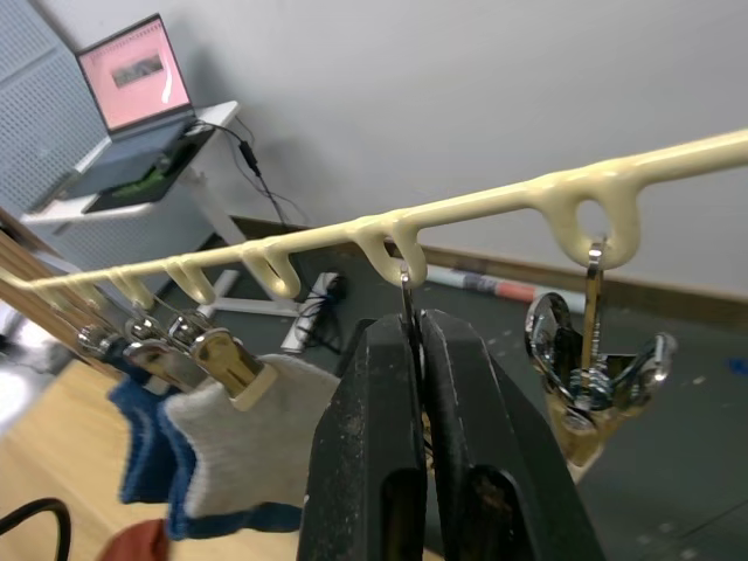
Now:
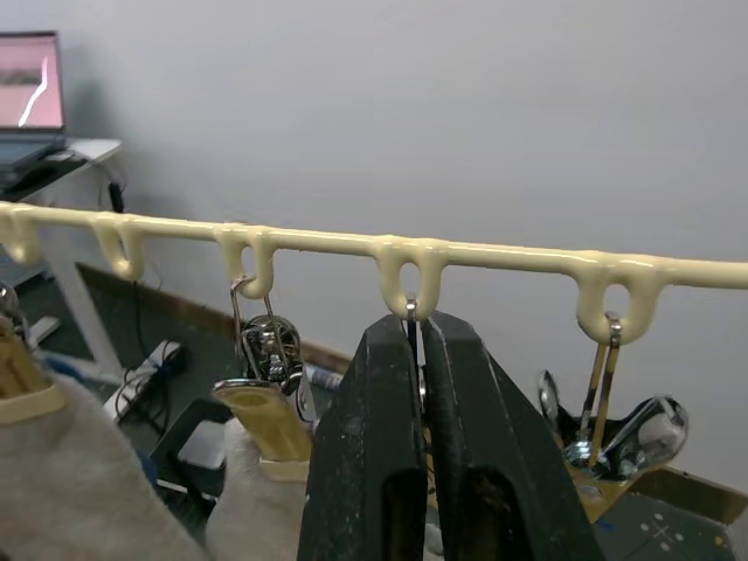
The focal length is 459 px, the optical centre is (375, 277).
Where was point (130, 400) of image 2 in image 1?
[307, 330]
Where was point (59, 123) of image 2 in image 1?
[185, 99]
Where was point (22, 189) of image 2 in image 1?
[175, 170]
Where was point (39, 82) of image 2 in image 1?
[161, 66]
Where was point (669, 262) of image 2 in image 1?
moved
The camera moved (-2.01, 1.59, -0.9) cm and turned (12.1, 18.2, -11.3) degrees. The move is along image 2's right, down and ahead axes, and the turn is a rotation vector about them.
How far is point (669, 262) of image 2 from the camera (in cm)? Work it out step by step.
In image 1: it moved, so can't triangulate
Depth by eye ≈ 8.8 cm
